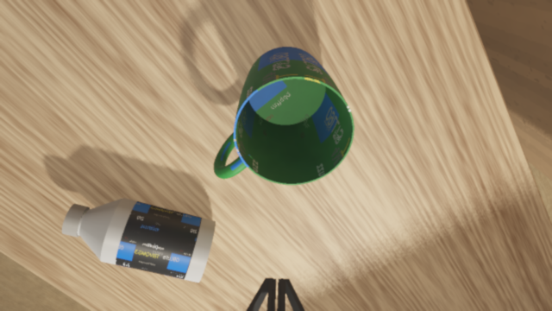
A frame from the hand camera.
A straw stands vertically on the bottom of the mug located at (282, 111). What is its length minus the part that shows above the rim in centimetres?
9.0
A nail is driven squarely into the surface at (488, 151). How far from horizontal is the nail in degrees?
90
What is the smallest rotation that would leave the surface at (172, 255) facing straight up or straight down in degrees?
26
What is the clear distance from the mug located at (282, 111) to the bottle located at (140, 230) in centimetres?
8.5
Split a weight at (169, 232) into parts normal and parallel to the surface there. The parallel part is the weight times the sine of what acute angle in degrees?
61
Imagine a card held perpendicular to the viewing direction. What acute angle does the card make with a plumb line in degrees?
60
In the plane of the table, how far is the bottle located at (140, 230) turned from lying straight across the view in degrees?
20
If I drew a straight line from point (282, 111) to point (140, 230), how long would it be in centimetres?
17.2
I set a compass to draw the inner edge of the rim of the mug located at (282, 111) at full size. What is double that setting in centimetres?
7.8
